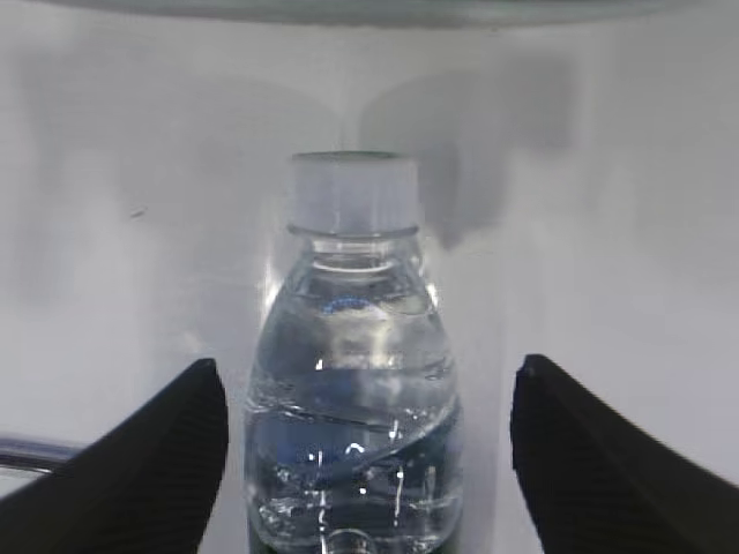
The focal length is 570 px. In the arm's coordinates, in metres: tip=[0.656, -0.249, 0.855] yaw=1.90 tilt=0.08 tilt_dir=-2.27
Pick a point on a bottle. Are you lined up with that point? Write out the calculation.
Bottle: pixel (352, 391)
Spot straight below the gripper: (367, 340)
Offset right in the picture ≈ -0.004 m
Offset up in the picture ≈ -0.012 m
Picture right, in the arm's axes = (cos(yaw), sin(yaw)) = (cos(1.90), sin(1.90)) = (-0.323, 0.946)
Picture up, in the arm's axes = (-sin(yaw), cos(yaw)) = (-0.946, -0.323)
Move = offset right × picture right + offset up × picture up = -0.004 × (-0.323, 0.946) + (-0.012) × (-0.946, -0.323) = (0.013, 0.000) m
Target = tip + move = (0.656, -0.249) + (0.013, 0.000) = (0.669, -0.249) m
Distance to move = √(0.013² + 0.000²) = 0.013 m
Lined up (within 0.02 m)? 0.013 < 0.02, so yes
